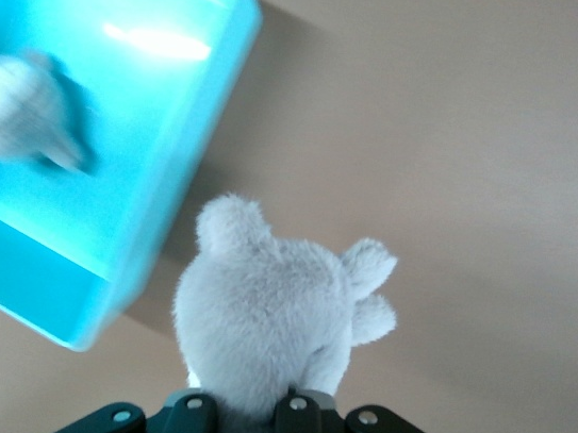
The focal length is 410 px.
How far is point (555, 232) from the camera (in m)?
0.352
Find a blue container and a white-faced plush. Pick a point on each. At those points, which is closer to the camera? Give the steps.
Blue container: at (58, 246), depth ~ 42.9 cm
White-faced plush: at (273, 312), depth ~ 12.6 cm
Depths: 12.6 < 42.9
Answer: white-faced plush
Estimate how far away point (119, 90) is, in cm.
38.2
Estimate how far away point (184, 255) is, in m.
0.406
